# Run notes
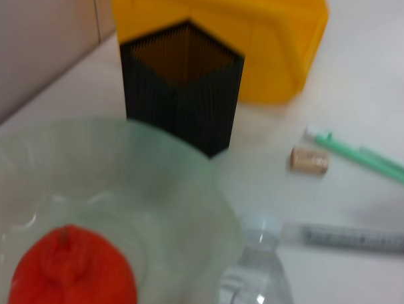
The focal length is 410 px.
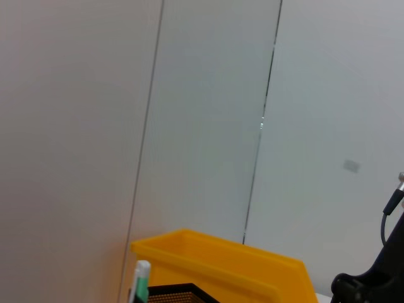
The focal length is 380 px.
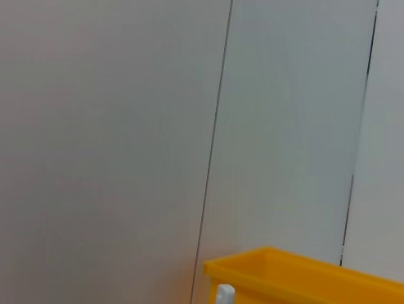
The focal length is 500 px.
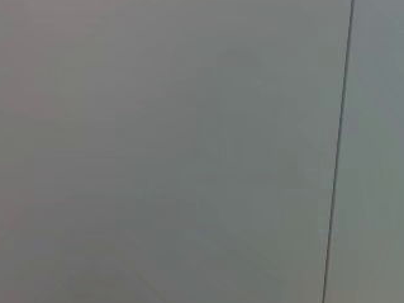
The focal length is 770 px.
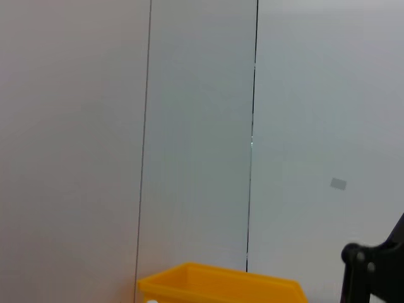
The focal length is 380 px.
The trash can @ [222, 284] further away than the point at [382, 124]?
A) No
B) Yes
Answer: A
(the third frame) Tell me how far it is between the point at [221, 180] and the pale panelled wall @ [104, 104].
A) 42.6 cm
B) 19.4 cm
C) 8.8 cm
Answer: B
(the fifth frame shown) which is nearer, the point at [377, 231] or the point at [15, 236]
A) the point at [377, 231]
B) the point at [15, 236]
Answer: B
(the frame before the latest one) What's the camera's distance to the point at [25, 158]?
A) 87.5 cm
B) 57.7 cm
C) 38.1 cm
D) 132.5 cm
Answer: C
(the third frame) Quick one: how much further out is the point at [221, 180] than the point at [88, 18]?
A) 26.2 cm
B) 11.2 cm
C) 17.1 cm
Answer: C
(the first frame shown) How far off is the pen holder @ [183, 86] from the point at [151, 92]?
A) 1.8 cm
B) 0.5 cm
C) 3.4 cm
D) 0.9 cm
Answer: C
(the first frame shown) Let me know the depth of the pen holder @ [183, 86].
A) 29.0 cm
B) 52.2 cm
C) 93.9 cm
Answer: A
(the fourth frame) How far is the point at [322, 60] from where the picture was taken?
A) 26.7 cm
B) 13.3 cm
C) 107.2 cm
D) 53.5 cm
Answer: D
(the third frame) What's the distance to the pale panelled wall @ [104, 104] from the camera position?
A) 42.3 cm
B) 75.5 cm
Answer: A
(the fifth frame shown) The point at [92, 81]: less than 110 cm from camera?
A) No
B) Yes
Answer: B
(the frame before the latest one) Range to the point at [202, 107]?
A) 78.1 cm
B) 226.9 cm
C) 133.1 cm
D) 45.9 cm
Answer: D
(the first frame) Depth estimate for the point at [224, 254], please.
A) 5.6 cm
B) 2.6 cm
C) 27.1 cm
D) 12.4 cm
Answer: C
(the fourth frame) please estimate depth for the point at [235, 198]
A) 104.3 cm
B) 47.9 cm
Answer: B
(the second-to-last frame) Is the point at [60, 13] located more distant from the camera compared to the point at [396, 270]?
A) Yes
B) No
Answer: B
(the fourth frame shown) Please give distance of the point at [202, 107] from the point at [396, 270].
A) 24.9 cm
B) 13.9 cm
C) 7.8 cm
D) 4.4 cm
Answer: A
